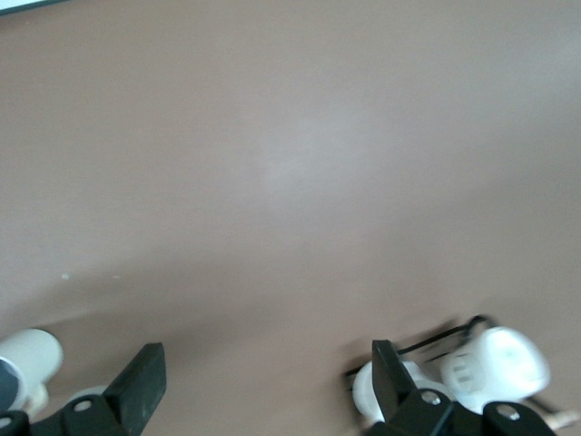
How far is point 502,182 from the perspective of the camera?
23.39 inches

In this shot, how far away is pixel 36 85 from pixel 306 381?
59.0 centimetres

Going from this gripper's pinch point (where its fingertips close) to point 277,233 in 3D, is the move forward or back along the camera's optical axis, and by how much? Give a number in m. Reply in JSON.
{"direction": "forward", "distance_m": 0.379}

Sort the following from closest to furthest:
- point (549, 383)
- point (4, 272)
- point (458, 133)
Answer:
point (4, 272)
point (458, 133)
point (549, 383)

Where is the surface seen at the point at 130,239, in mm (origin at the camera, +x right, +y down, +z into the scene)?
(-238, 29, 512)

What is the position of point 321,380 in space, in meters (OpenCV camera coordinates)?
(0.047, 0.257, 0.560)

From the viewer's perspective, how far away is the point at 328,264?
55.6cm

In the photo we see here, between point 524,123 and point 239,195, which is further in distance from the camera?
point 524,123

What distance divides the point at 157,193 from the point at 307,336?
1.042 ft

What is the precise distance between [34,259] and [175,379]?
0.267 meters

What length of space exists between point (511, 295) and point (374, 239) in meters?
0.270

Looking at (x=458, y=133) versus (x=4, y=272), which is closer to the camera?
(x=4, y=272)

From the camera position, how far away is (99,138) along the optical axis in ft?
1.646

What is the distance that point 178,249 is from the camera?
0.523m

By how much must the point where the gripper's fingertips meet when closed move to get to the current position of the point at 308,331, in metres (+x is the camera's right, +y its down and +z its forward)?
(0.035, 0.116, 0.391)

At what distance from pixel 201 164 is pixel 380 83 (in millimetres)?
311

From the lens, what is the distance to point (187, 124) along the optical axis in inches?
20.41

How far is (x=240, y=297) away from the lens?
1.764 feet

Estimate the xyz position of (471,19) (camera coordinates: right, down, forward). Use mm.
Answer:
(297, -331, 576)

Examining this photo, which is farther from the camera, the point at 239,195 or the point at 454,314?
the point at 454,314

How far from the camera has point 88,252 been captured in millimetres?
504

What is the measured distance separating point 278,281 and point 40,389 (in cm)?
36.4

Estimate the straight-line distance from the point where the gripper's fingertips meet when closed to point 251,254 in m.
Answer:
0.378

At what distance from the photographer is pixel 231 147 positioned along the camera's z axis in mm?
529

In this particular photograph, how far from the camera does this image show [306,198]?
0.547m

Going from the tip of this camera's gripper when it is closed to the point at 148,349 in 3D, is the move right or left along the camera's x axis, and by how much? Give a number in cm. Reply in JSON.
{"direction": "left", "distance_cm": 4.8}

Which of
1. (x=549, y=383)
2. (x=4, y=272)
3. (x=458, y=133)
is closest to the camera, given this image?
(x=4, y=272)
